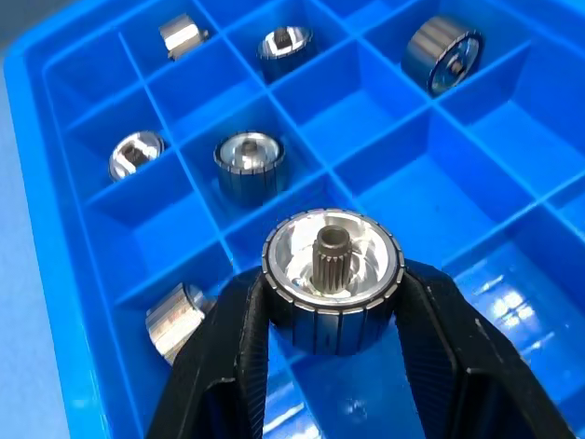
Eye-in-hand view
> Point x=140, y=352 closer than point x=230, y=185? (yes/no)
Yes.
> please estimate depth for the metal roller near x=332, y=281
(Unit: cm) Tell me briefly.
Roughly 9.2 centimeters.
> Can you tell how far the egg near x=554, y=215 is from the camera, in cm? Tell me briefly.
I can't answer that: there isn't an egg in the photo.
